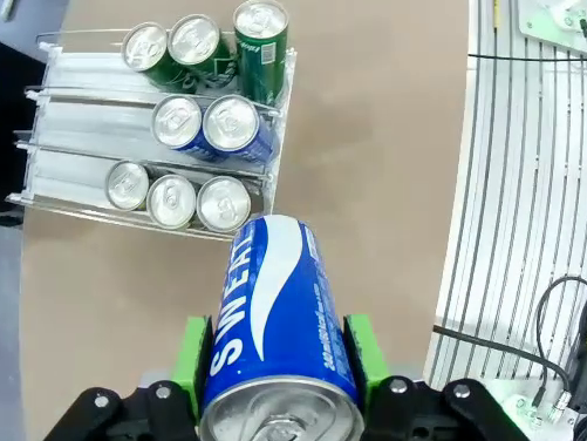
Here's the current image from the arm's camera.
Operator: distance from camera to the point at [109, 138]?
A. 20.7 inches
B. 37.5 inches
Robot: A. 20.7 inches
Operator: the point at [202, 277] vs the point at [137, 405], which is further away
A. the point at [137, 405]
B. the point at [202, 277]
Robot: B. the point at [202, 277]
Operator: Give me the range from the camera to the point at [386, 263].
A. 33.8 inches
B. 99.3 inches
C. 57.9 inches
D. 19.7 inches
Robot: D. 19.7 inches
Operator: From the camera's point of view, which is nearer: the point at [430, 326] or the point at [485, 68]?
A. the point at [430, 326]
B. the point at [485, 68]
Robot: A. the point at [430, 326]
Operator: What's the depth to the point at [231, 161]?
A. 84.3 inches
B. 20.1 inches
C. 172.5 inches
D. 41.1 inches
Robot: B. 20.1 inches
